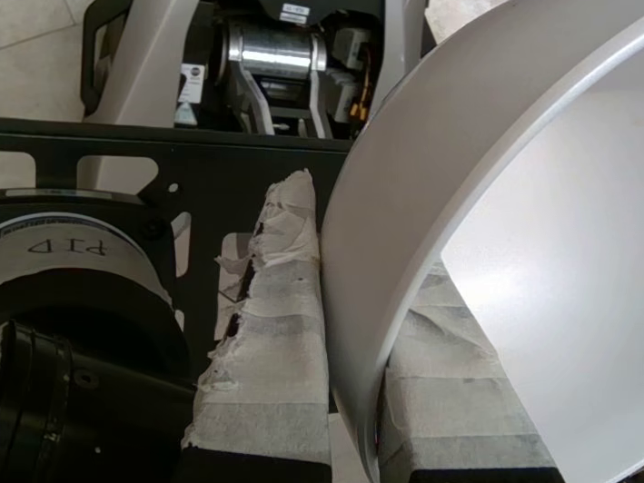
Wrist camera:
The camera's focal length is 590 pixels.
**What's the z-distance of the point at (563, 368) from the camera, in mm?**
192 mm.

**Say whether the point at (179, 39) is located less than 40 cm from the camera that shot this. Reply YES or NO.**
NO.

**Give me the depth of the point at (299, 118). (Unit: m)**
About 0.872 m.

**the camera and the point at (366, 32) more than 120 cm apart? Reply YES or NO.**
NO.

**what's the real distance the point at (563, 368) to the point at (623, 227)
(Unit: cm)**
4.8 cm

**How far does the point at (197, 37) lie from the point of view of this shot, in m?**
Looks like 0.825 m.

